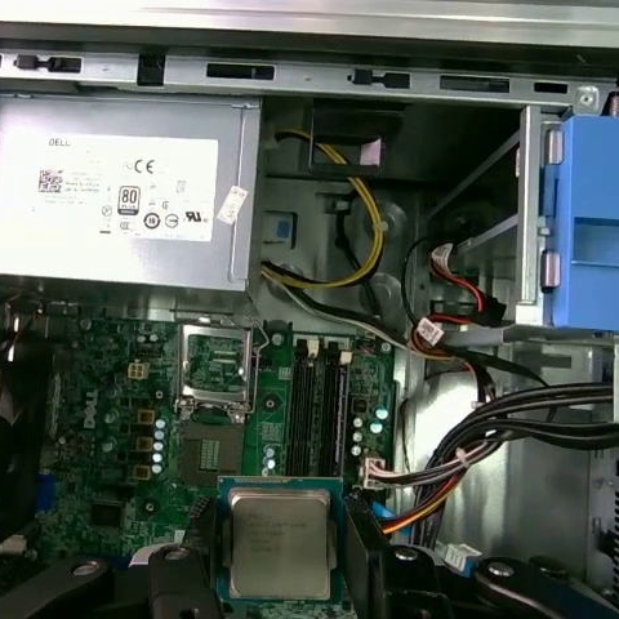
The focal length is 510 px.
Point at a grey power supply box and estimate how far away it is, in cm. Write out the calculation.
Position in the image: (120, 187)
Edge pixels: (97, 280), (107, 95)
Size in the image = √((107 − 97)² + (280 − 95)²) = 185 px
True size ≈ 7.8 cm
Distance from the camera = focal length × true size / size in the image = 510 × 7.8 / 185 = 21.5 cm
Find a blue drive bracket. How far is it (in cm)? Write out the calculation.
Position in the image: (608, 209)
Edge pixels: (603, 116), (603, 329)
Size in the image = 329 − 116 = 213 px
True size ≈ 8.2 cm
Distance from the camera = focal length × true size / size in the image = 510 × 8.2 / 213 = 19.6 cm
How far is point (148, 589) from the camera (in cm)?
9.9
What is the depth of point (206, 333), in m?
0.346
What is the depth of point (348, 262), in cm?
35.7
